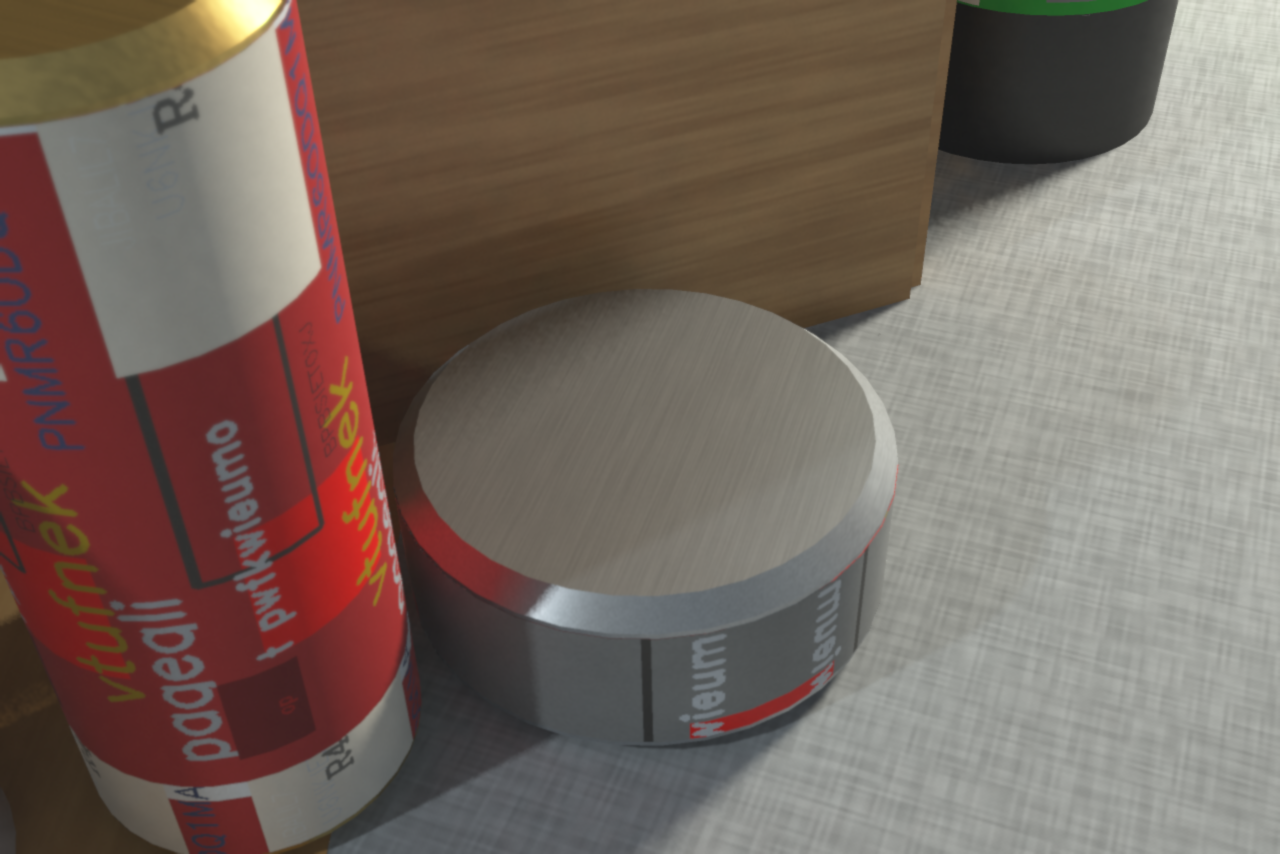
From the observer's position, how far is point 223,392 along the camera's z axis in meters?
0.174

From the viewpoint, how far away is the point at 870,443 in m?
0.249

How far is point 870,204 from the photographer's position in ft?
1.032

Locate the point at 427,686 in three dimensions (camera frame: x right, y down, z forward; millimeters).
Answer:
(-36, 44, 257)

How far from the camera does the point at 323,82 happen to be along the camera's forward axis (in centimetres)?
25.0

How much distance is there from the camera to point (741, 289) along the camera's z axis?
315mm

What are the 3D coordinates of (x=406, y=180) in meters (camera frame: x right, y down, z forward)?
(-0.041, -0.044, 0.268)

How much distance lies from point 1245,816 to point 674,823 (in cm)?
8.9

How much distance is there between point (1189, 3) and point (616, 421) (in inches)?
10.92

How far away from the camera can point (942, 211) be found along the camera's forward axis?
1.189ft

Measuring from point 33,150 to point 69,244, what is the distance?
0.036 ft

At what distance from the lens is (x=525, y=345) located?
0.270 metres

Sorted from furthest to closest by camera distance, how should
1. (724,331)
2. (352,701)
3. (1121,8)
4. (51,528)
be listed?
(1121,8), (724,331), (352,701), (51,528)

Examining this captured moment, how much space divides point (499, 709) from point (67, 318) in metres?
0.116

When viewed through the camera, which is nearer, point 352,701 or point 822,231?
point 352,701

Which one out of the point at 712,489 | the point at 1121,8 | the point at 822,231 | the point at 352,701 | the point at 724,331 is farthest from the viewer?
the point at 1121,8

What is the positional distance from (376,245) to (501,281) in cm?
2.7

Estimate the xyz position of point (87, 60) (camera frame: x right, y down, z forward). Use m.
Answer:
(-0.054, -0.035, 0.146)

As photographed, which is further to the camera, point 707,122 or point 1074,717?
point 707,122

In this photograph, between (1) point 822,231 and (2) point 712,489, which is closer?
(2) point 712,489

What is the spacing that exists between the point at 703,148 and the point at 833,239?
0.138 feet

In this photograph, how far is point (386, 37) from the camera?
24.9 centimetres

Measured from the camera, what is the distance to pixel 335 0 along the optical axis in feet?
0.794
